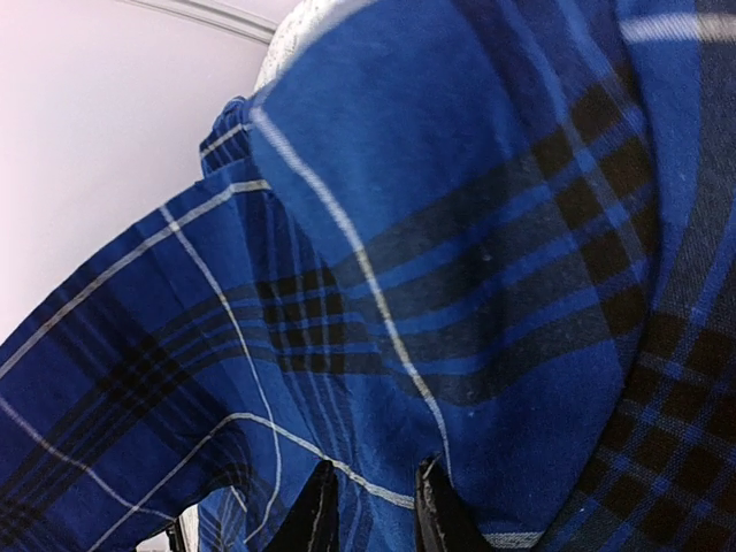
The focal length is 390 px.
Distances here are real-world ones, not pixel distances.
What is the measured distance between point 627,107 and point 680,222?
3.2 centimetres

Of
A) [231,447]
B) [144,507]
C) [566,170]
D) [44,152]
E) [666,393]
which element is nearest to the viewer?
[666,393]

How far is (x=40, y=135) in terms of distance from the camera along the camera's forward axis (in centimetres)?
37.3

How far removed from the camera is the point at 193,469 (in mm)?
179

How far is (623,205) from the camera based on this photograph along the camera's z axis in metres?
0.078

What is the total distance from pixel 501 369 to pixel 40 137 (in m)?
0.590

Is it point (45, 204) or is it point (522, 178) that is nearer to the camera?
point (522, 178)

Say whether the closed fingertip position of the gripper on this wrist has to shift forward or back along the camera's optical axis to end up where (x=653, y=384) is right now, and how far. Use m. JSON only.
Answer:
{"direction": "back", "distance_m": 0.024}

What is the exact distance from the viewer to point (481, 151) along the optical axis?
3.62 inches

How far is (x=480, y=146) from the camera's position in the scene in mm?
92

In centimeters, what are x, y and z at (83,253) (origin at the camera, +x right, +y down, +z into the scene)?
(-39.8, -2.9, 44.4)

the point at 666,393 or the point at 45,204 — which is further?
the point at 45,204

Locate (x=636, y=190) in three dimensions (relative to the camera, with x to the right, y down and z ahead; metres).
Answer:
(0.063, -0.020, 0.076)

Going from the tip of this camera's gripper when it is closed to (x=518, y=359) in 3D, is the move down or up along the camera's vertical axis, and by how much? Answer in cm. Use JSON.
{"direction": "up", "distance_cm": 3.2}

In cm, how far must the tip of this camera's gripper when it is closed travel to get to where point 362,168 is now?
7.9

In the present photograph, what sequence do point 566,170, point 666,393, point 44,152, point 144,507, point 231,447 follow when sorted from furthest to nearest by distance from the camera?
1. point 44,152
2. point 231,447
3. point 144,507
4. point 566,170
5. point 666,393

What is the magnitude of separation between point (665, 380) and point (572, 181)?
0.052 m

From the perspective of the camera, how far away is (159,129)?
463mm

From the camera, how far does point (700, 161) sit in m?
0.063

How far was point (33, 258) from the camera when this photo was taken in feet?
1.334

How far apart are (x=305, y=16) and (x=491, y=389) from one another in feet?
1.283

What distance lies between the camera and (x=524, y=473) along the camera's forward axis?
0.080 metres

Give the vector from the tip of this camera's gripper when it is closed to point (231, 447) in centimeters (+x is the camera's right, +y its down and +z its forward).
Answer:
(-7.9, 4.5, 10.2)

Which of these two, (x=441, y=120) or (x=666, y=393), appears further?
(x=441, y=120)

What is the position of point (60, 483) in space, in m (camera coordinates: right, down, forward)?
(-0.142, 0.096, 0.123)

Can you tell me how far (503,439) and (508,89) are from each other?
3.50 inches

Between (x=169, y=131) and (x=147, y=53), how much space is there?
0.122m
